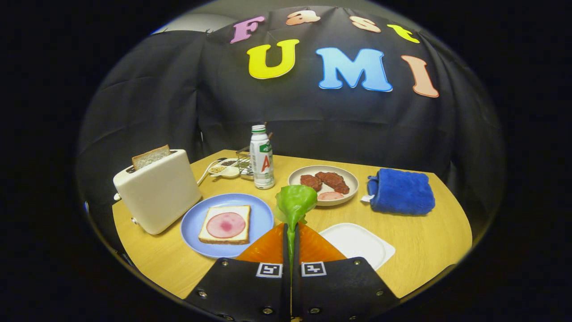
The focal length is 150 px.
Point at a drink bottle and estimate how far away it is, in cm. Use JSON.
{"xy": [261, 156], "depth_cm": 39.0}
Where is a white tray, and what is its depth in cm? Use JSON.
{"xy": [357, 243], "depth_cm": 20.7}
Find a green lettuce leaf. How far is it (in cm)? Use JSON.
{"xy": [295, 201], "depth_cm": 14.7}
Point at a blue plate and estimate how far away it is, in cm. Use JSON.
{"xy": [192, 223], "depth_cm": 24.7}
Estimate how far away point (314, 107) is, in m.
0.62
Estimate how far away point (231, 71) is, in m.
0.65
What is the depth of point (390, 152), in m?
0.57
